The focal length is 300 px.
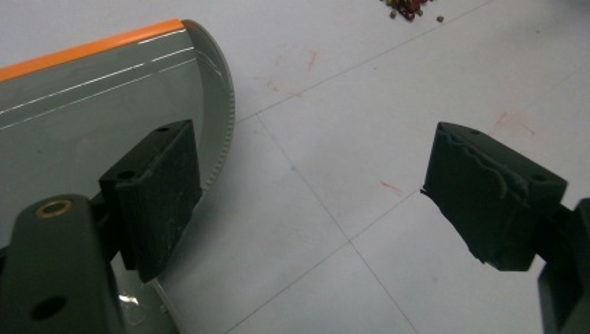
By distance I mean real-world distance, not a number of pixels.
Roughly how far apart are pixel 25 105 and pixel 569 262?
0.776ft

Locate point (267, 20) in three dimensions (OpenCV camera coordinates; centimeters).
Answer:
(-2.0, -10.8, 22.1)

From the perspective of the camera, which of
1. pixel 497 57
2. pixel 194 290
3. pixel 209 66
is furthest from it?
pixel 497 57

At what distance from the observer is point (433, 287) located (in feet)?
0.490

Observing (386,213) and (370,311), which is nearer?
(370,311)

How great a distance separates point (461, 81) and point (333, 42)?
97 mm

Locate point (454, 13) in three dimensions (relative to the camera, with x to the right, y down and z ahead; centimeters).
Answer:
(13.4, -13.0, 25.3)

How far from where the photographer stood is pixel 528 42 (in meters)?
0.248

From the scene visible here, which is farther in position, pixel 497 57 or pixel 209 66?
pixel 497 57

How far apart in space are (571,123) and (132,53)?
0.994 ft

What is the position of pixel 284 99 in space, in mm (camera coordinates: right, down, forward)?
(-7, -43, 190)

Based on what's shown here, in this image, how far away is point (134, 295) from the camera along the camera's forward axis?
0.120 meters

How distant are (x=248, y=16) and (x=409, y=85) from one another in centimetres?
12.6

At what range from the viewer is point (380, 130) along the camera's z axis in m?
0.189

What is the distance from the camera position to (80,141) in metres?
0.161

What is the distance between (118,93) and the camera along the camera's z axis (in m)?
0.177

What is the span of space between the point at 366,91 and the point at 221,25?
11.1 centimetres

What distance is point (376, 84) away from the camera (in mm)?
206

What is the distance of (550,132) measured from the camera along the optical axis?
206 mm

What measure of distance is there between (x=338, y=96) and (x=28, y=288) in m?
0.177

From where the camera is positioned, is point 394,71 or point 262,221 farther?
point 394,71

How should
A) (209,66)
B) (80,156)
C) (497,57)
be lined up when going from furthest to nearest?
(497,57) → (209,66) → (80,156)

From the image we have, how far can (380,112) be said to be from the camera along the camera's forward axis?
0.642 feet
